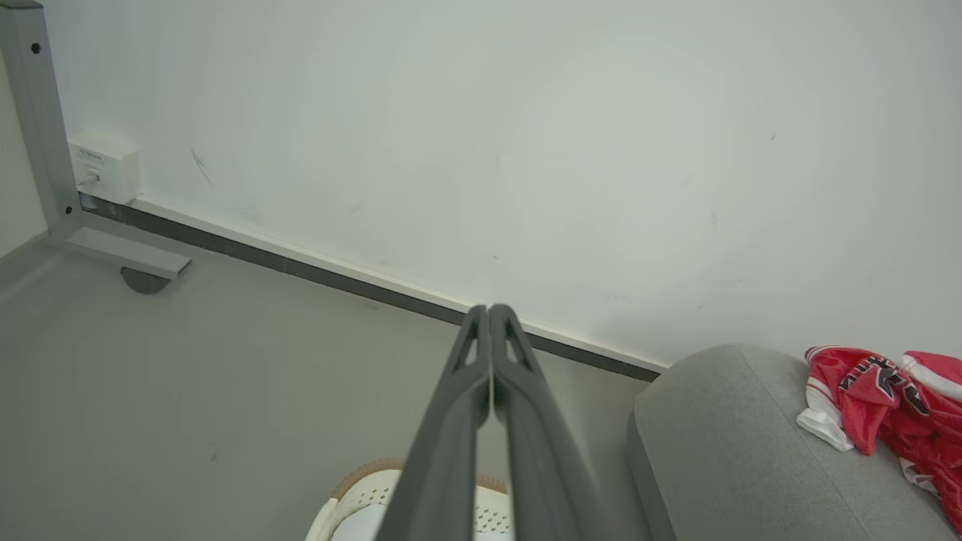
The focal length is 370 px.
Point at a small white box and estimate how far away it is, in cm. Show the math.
Location: (104, 167)
Edge pixels: (102, 133), (108, 200)
Size in the image = sqrt((108 - 102)^2 + (200 - 133)^2) = 67 px
Real size ≈ 11.0 cm
Distance = focal length * real size / size in the image = 370 * 11.0 / 67 = 60.7 cm
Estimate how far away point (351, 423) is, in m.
0.575
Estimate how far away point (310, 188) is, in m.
0.645
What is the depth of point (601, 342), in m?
0.888
